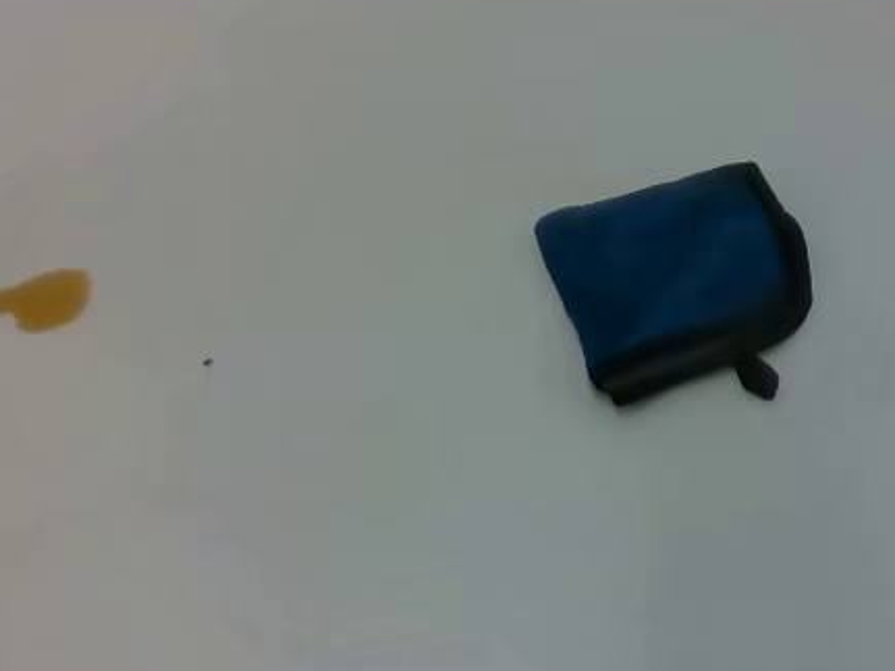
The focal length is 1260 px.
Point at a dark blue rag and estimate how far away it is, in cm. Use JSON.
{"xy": [682, 277], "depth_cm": 57.2}
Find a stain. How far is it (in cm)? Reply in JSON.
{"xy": [48, 300], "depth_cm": 60.5}
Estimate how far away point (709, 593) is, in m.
0.508
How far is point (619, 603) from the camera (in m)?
0.507
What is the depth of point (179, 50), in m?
0.693
